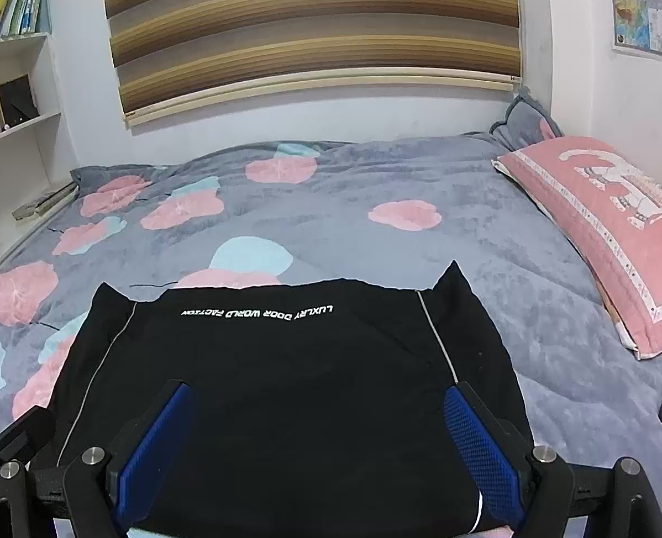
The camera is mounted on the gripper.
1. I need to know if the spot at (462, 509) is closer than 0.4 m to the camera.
Yes
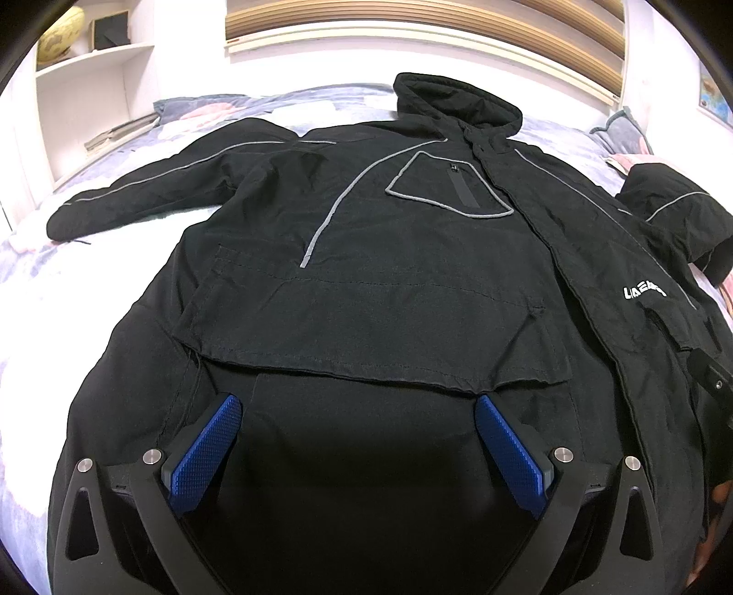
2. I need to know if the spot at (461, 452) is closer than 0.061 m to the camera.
No
